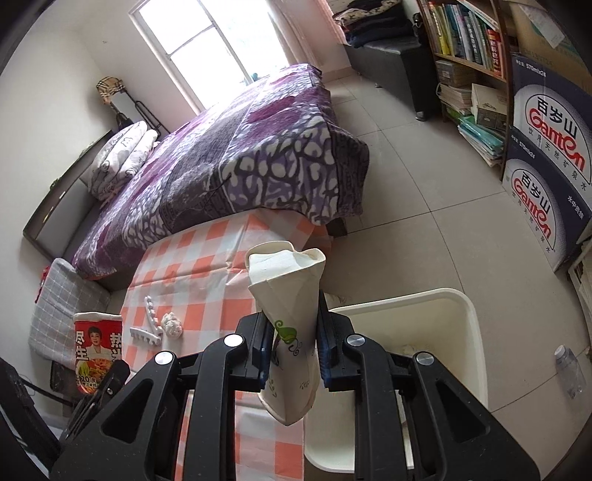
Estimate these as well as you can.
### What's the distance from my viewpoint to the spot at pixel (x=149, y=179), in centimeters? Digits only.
95.1

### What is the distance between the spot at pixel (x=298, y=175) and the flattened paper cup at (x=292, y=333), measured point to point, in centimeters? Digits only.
42.4

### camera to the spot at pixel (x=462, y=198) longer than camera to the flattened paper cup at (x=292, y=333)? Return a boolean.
true

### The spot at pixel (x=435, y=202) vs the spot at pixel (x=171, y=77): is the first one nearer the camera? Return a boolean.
true

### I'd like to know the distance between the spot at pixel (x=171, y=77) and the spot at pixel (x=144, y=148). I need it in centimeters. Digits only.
108.9

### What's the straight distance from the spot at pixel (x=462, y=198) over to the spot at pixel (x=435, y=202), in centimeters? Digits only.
10.2

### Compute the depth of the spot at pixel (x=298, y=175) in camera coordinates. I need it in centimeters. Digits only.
47.4

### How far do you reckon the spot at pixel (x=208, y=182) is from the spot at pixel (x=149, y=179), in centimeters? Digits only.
67.5

